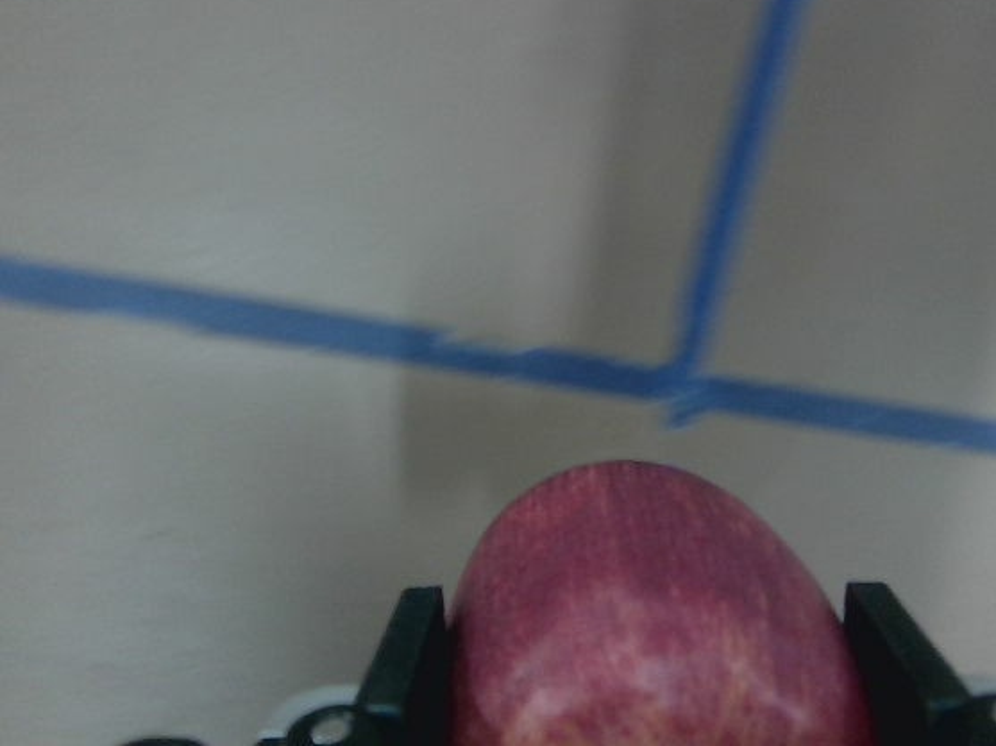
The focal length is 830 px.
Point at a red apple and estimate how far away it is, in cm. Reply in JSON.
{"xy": [633, 610], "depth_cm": 12.2}
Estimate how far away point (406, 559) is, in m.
0.218
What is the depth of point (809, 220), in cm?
22.0
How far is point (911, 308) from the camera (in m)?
0.229
